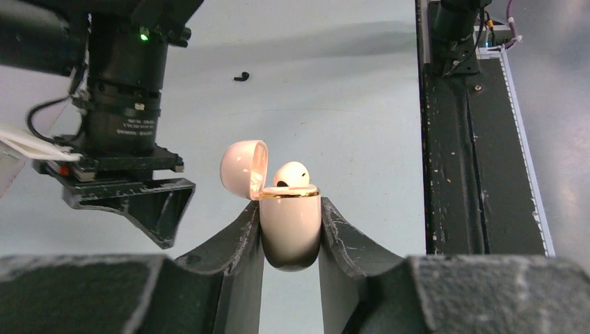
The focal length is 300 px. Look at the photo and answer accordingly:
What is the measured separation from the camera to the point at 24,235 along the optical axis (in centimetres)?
47.6

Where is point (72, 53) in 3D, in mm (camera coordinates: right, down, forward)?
(-157, -79, 207)

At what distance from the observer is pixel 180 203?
0.965 ft

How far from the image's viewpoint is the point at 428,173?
0.42m

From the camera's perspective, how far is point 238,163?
0.348 ft

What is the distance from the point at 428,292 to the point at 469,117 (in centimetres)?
49.0

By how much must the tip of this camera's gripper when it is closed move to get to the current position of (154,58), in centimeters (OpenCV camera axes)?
(-11.4, -10.7, 9.0)

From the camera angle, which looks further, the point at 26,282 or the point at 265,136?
the point at 265,136

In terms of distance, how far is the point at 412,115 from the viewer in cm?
47.0

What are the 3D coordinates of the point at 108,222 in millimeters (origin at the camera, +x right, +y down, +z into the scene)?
(-293, 86, 463)

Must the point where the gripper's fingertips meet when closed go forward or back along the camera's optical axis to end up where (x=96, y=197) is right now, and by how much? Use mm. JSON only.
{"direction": "forward", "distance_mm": 70}

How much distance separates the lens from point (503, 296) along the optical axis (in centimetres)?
3.1

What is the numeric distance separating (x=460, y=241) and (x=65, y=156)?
408 millimetres

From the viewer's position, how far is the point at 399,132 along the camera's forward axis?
45.8 centimetres

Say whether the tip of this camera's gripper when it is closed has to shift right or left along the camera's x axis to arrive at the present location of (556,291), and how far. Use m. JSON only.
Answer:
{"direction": "right", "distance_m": 0.029}

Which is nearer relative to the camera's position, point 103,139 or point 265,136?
point 103,139

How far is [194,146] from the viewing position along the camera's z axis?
1.678ft

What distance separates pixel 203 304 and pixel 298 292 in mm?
344

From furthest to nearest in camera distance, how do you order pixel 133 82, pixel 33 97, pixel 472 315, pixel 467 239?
pixel 33 97 > pixel 467 239 > pixel 133 82 > pixel 472 315

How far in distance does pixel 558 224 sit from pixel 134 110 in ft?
1.54

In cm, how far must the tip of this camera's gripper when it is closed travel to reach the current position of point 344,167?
30.4

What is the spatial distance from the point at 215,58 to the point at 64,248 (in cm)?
43.1

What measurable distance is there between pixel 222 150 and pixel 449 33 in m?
0.43

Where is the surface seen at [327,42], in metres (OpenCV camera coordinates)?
(0.059, -0.246, 0.589)

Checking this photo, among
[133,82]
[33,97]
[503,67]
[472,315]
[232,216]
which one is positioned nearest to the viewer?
[472,315]

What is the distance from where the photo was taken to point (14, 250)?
0.47m

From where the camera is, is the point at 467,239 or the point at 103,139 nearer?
the point at 103,139
